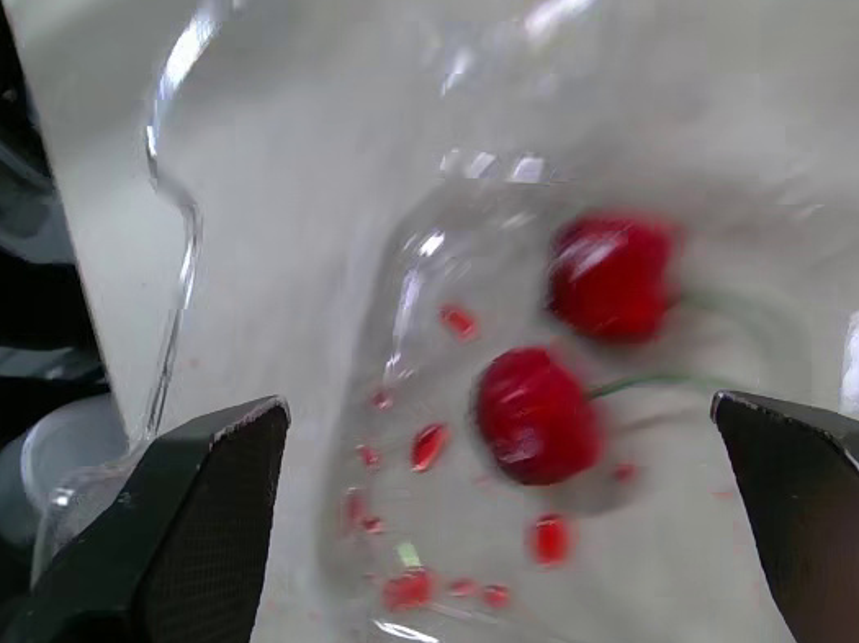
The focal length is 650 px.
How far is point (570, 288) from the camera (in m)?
0.146
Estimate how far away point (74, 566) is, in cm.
5.8
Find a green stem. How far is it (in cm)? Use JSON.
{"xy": [661, 378], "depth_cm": 14.1}
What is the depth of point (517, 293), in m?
0.155
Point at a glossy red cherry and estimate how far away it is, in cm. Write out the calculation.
Location: (534, 414)
Edges: (503, 354), (565, 478)
Size in pixels = √((565 - 503)² + (478 - 354)²) = 139 px
Real size ≈ 3.2 cm
Distance from the camera = focal length × real size / size in pixels = 650 × 3.2 / 139 = 15.0 cm
